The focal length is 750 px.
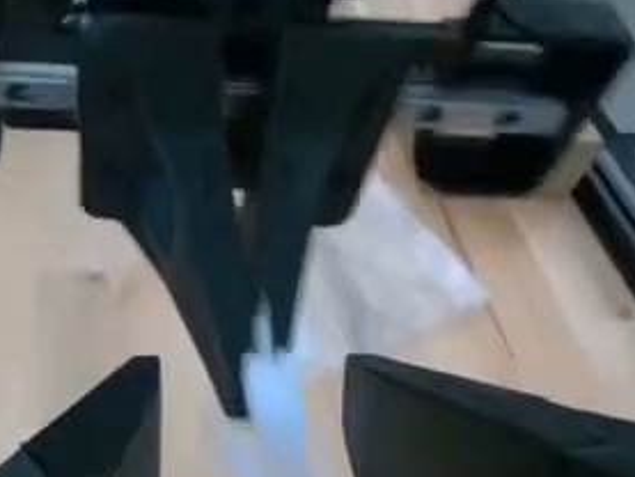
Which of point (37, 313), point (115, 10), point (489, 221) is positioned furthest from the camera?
point (489, 221)

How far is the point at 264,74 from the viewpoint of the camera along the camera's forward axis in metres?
0.17

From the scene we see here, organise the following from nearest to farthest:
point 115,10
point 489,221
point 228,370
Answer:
point 228,370 < point 115,10 < point 489,221

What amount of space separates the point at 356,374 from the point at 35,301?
1.010 feet

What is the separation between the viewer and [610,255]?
505 millimetres

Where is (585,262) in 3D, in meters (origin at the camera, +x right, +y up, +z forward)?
(0.163, -0.016, 0.498)

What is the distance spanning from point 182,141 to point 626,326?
1.263ft

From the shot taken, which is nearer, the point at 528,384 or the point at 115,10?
the point at 115,10

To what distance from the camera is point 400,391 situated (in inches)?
3.59

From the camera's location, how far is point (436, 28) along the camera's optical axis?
188 mm

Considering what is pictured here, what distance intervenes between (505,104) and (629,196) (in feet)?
1.18

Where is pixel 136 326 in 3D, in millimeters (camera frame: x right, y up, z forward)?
(-95, -46, 378)

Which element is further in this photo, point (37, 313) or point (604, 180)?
point (604, 180)

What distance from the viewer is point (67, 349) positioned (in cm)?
35.7

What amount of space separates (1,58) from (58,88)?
0.049 feet

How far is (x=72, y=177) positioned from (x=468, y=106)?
12.18 inches

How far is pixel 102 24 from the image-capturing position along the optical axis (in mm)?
146

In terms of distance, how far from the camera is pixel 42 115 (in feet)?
0.58

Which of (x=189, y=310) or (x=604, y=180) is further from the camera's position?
(x=604, y=180)

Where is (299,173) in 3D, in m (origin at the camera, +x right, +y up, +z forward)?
(-0.004, 0.013, 0.151)

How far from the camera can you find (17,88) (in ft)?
0.54

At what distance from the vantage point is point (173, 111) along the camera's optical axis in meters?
0.15
